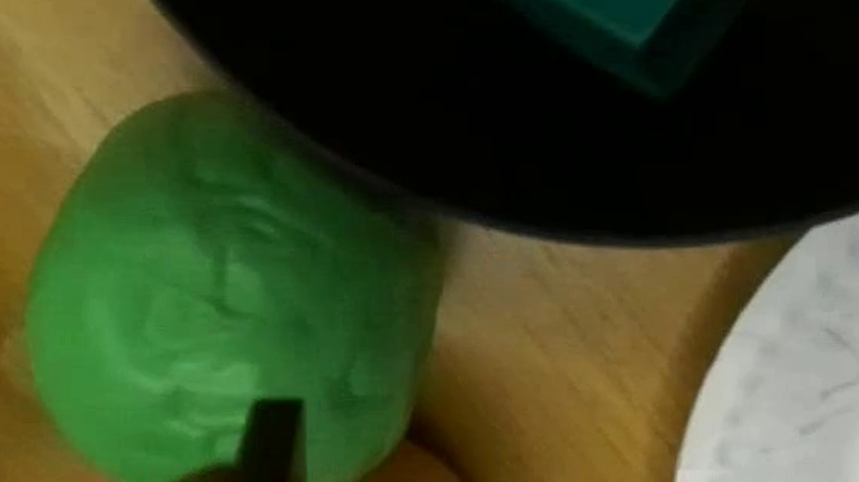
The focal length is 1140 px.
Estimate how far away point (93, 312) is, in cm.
19.0
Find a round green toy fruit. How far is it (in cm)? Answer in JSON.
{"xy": [239, 284], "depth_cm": 18.7}
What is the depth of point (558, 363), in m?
0.258
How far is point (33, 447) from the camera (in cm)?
30.0
